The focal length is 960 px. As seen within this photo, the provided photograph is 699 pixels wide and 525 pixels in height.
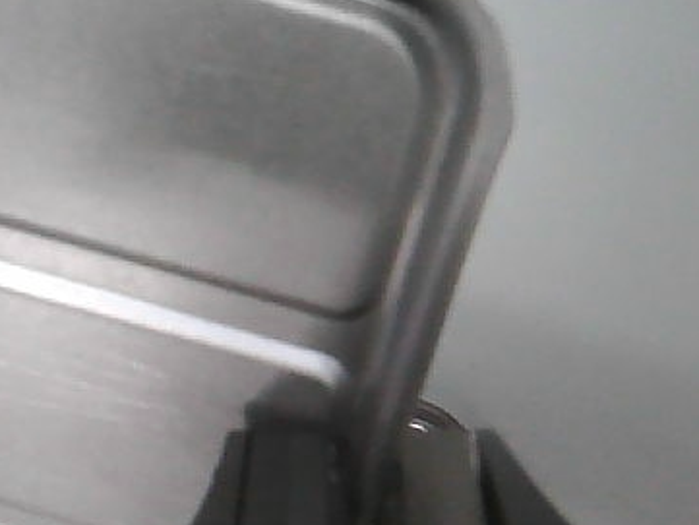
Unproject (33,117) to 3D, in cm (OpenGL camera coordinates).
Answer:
(-3.7, 1.7, -11.1)

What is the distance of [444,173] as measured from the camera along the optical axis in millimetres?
105

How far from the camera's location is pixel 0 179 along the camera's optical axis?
117 mm

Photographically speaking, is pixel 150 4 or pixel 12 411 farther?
pixel 12 411

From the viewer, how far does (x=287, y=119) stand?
0.105m

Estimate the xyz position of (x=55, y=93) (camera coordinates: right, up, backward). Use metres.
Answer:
(-0.034, 0.019, -0.109)

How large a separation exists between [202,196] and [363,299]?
0.88 inches

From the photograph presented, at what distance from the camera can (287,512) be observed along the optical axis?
0.311 ft

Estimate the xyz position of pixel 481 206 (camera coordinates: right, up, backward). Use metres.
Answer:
(0.015, 0.006, -0.105)

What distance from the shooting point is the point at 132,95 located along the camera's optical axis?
108mm

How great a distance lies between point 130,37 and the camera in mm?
105

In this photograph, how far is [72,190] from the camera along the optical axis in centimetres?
11.4

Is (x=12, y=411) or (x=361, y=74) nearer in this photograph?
(x=361, y=74)

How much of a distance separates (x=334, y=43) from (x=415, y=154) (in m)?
0.015

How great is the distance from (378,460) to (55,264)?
0.160 feet

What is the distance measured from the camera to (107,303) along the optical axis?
0.396ft

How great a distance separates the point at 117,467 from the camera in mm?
137

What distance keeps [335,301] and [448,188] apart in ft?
0.065

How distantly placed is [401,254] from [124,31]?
1.56 inches
